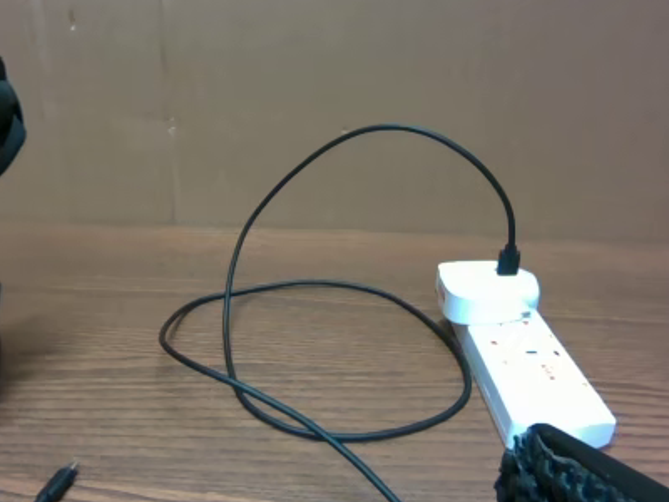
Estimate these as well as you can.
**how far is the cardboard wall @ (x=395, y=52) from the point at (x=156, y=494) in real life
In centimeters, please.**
45.7 centimeters

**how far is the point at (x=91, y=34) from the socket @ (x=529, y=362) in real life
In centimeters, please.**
51.4 centimeters

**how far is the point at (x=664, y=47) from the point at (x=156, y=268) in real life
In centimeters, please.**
53.4 centimeters

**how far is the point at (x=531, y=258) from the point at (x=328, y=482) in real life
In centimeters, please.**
36.2 centimeters

